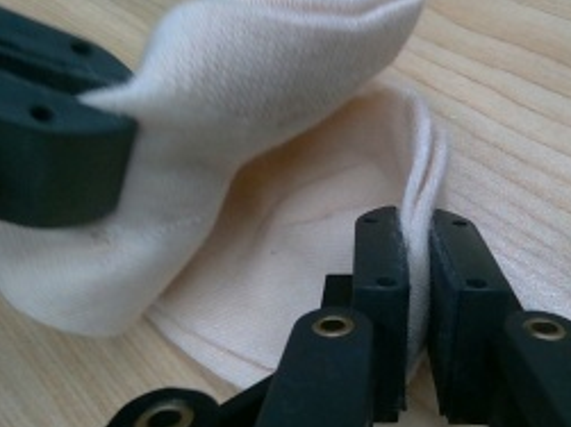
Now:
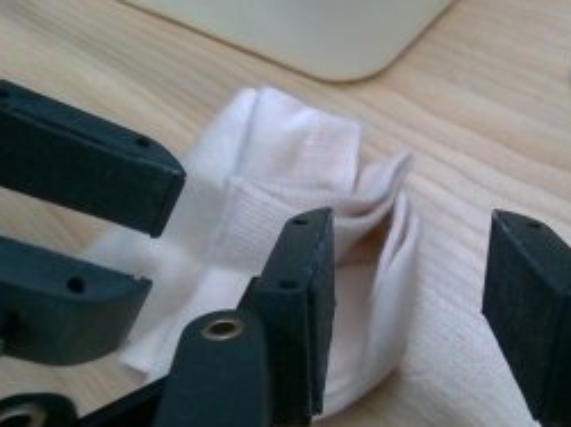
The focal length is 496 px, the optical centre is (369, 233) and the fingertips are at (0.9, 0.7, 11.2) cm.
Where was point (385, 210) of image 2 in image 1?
[407, 139]
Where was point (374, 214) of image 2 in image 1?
[395, 143]
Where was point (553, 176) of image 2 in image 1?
out of view
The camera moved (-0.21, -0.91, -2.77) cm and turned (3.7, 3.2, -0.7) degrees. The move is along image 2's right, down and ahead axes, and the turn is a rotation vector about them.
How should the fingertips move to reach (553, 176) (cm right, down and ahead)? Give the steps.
In image 1: out of view, so can't triangulate
Estimated depth ≈ 17.2 cm
Right of the camera = (x − centre x) × depth / focal length = (553 − 369) × 17.2 / 496 = 6.4 cm
Down from the camera = (y − centre y) × depth / focal length = (176 − 233) × 17.2 / 496 = -2.0 cm
Offset = (right, down, depth) − fingertips = (6.4, -2.0, 17.2) − (0.9, 0.7, 11.2) = (5.5, -2.7, 6.0) cm
Between the fingers? no
